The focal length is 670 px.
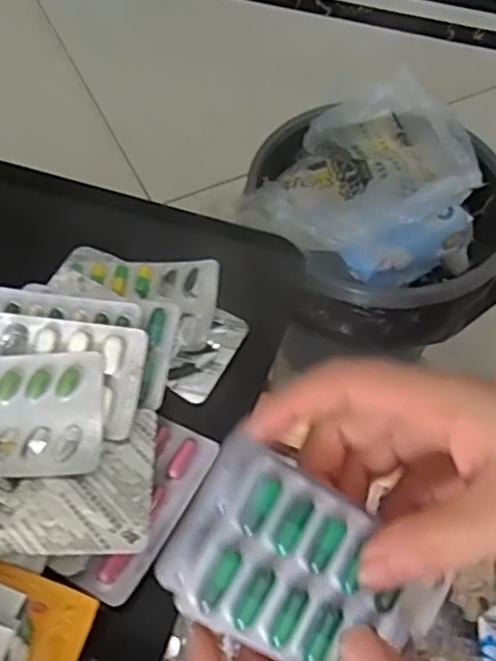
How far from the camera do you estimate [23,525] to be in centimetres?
29.2

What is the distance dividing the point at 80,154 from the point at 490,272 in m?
0.660

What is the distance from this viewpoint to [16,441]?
1.004 feet

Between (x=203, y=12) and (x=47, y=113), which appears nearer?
(x=47, y=113)

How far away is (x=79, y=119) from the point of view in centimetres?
102.7

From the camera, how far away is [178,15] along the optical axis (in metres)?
1.251

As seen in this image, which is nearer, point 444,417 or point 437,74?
point 444,417

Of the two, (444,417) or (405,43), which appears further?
(405,43)

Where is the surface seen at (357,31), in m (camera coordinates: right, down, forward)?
(0.201, -0.548, 1.186)

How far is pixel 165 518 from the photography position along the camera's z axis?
0.315 m

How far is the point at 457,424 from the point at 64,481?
0.557 feet

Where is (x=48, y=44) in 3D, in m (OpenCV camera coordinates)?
(-0.323, -0.465, 1.073)

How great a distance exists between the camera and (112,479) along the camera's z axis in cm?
30.3

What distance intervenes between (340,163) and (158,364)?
0.331 meters

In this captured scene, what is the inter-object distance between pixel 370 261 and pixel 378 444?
325 mm

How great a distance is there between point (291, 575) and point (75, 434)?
0.393ft

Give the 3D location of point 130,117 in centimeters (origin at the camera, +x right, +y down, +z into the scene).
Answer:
(-18.2, -33.0, 102.7)

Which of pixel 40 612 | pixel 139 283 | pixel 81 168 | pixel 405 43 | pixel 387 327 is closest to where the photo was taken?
pixel 40 612

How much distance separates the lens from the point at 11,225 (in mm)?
735

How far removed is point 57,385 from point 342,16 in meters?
1.085

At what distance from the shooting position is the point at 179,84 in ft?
3.385

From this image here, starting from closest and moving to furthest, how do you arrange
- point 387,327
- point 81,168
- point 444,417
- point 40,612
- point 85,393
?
point 444,417 → point 40,612 → point 85,393 → point 387,327 → point 81,168

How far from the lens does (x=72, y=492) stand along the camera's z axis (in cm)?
29.9
